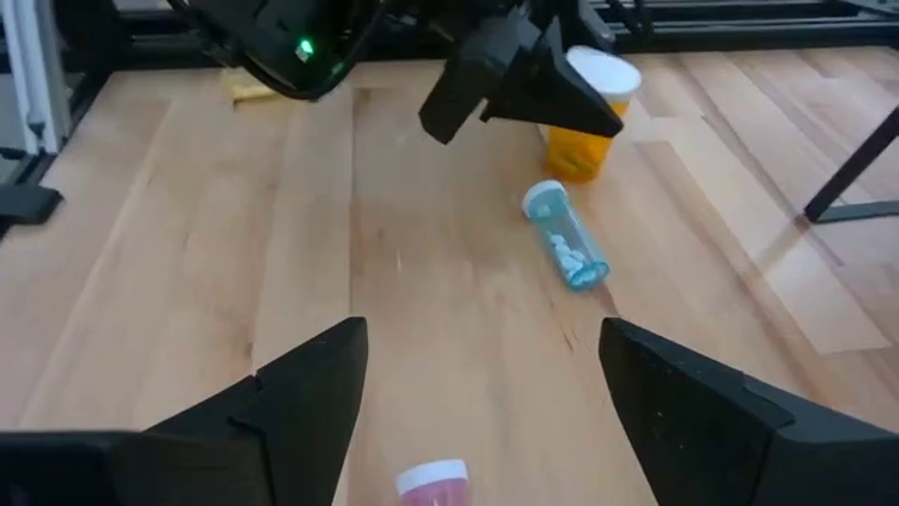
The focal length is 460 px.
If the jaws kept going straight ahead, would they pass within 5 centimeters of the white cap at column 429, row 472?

No.

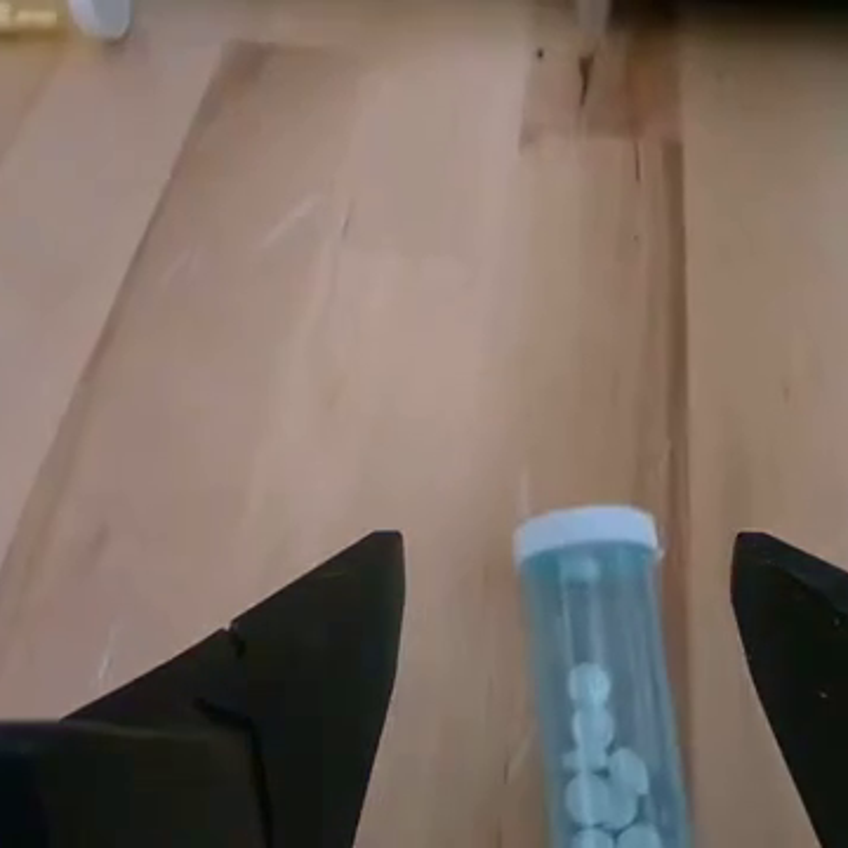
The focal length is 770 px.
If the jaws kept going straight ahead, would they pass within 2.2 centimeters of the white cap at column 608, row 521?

Yes.

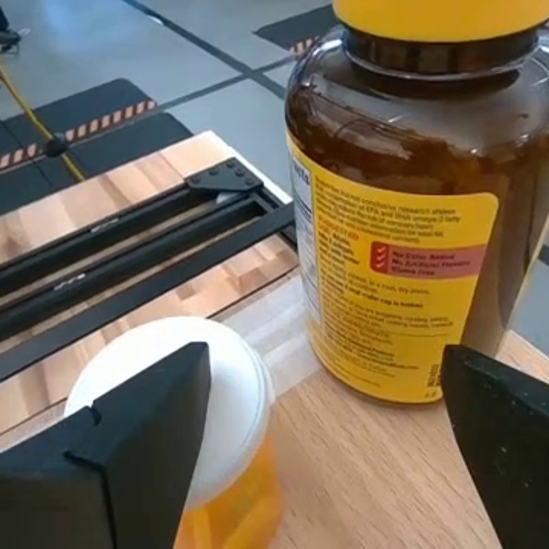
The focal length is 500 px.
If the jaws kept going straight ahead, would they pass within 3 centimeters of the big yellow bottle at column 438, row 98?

No.

